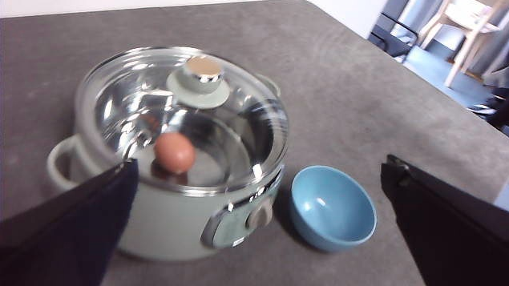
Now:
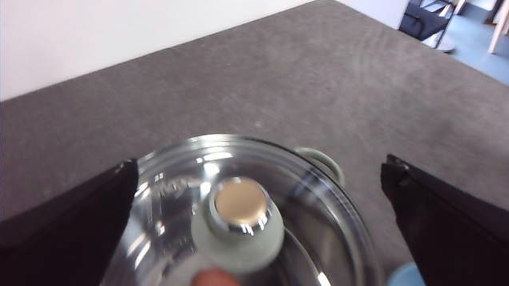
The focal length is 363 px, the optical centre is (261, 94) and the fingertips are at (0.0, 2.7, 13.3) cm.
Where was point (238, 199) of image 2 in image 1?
[203, 65]
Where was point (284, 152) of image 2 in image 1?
[241, 69]
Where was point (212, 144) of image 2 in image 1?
[189, 53]
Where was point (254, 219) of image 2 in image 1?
[210, 76]
